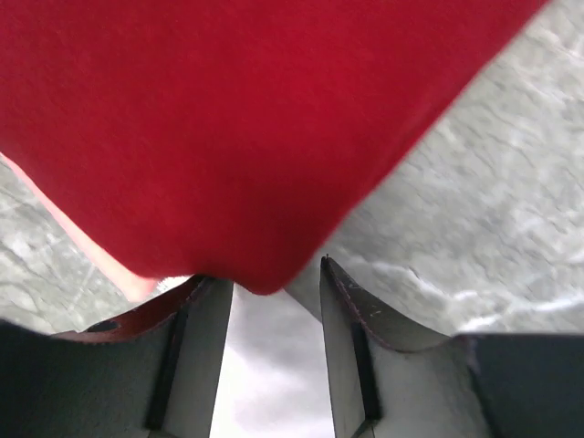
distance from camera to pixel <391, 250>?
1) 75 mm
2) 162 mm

2)

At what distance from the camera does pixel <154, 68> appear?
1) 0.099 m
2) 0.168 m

1)

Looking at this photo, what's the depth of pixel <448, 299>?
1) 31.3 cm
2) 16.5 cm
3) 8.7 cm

2)

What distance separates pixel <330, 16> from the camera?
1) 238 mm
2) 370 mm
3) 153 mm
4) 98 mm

4)

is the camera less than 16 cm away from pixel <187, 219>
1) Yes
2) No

1)

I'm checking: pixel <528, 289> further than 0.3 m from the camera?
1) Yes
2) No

2)

